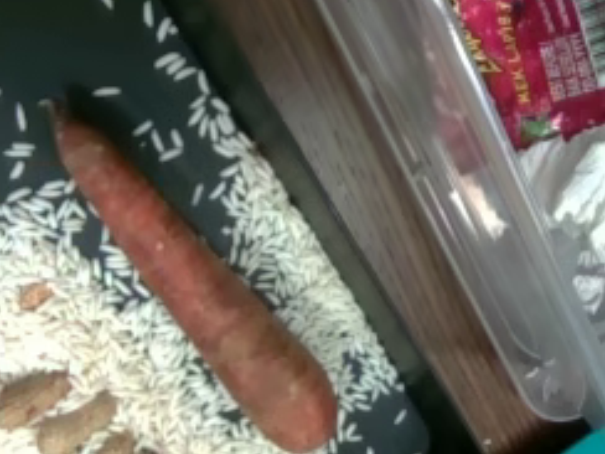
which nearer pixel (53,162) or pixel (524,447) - pixel (53,162)
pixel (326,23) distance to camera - 255 millimeters
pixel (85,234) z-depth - 255 millimeters
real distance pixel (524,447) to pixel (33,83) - 216 millimeters
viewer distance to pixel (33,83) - 243 millimeters
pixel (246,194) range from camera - 261 millimeters
